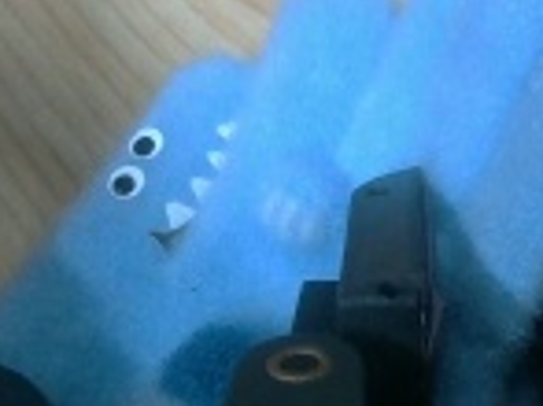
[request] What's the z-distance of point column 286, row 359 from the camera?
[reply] 7.2 cm
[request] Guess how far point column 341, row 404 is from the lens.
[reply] 6.4 cm
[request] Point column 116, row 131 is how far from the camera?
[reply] 15.5 cm
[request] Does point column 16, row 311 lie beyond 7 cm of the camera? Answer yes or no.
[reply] yes
